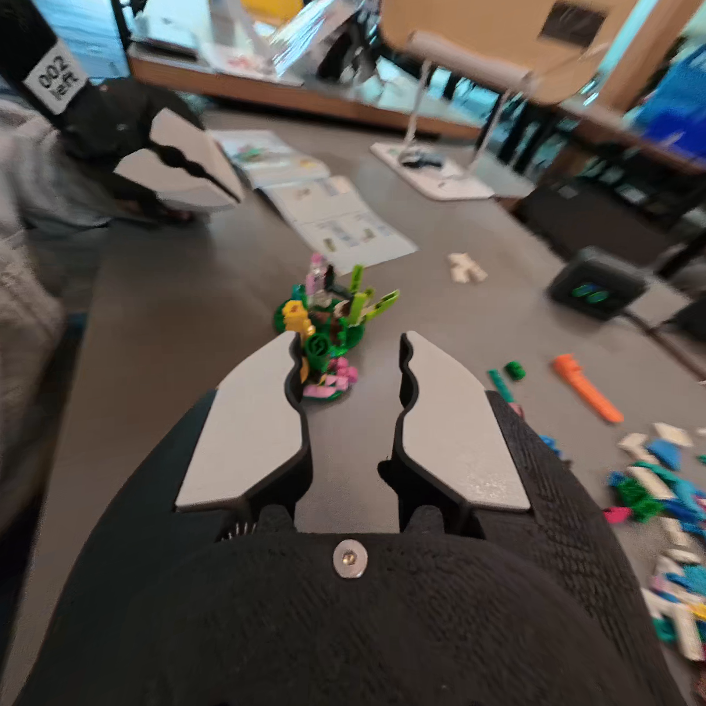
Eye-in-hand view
Is the spot at [183, 496] nearer to the point the photo was taken from than the spot at [158, 270]? Answer yes or no.
Answer: yes
In this image, which is closer: the spot at [93, 234] or the spot at [705, 27]? Answer in a sentence.
Answer: Looking at the spot at [93, 234] and the spot at [705, 27], what sits nearer the lens is the spot at [93, 234].
Please tell me whether the spot at [210, 46] or the spot at [512, 352] is farther from the camera. Answer in a sentence.
Answer: Of the spot at [210, 46] and the spot at [512, 352], the one with the larger depth is the spot at [210, 46].
How distant is the spot at [158, 270] from the spot at [703, 537]? (in inches) Answer in a sentence.
Answer: The vector from the spot at [703, 537] to the spot at [158, 270] has a length of 18.9 in.
what is distance of the spot at [703, 537] to the camera
(in inches) Answer in a sentence.
Answer: Relative to the camera, the spot at [703, 537] sits at a depth of 8.4 in.
Taking depth into account, what's the distance between the spot at [183, 496] and the spot at [512, 352]? (in inches) Answer in a sentence.
Answer: The direct distance between the spot at [183, 496] and the spot at [512, 352] works out to 12.2 in.
Taking depth into account, what's the distance between the spot at [93, 234] and the spot at [210, 46]? (in inches) Answer in a sentence.
Answer: A straight line from the spot at [93, 234] to the spot at [210, 46] would be 23.3 in long.
